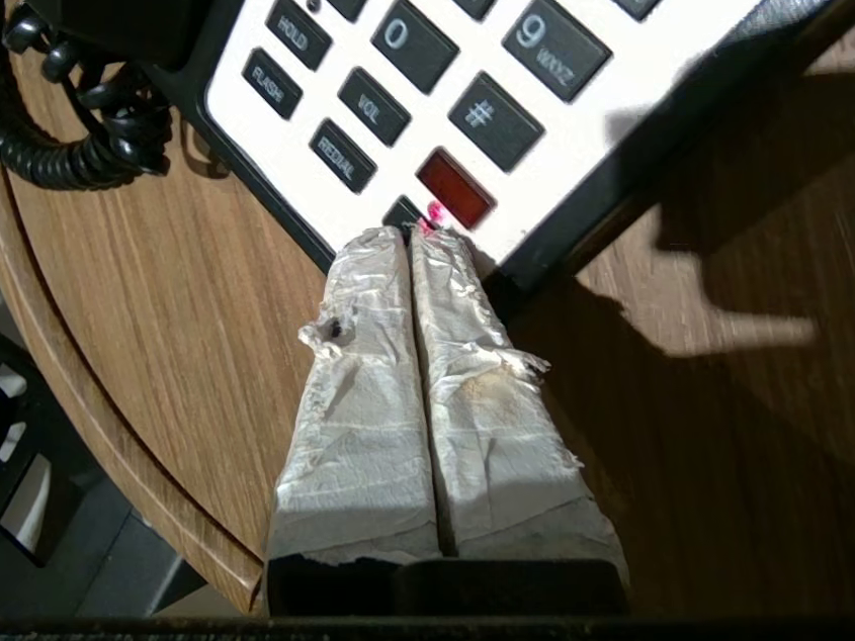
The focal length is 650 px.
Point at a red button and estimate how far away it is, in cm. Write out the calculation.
Location: (454, 189)
Edges: (426, 161), (483, 219)
Span in the image = √((483 - 426)² + (219 - 161)²) = 81 px
Physical span ≈ 1.4 cm
Depth = focal length × physical span / span in the image = 650 × 1.4 / 81 = 11.2 cm
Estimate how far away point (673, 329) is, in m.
0.134
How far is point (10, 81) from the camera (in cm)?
22.4
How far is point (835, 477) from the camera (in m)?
0.126
